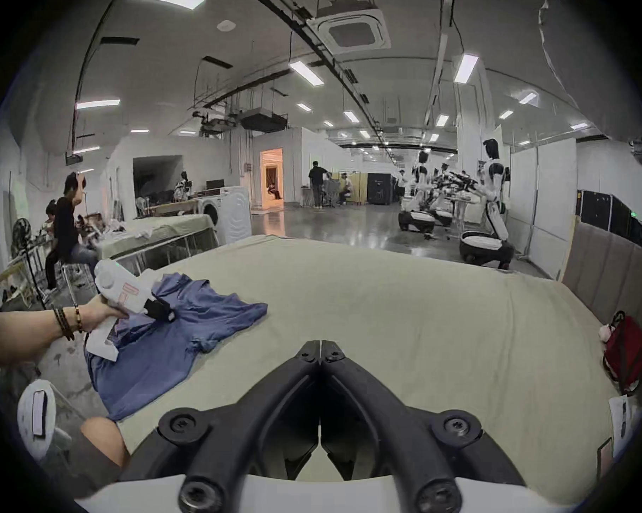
The picture puts the surface at [247, 206] at a depth of 285 cm.
The camera's distance to the shirt at [175, 335] comes out to 37 cm.
The surface at [170, 212] has a depth from the camera of 251 cm.
Of the surface at [352, 283] and the surface at [159, 215], the shallower in depth is the surface at [352, 283].
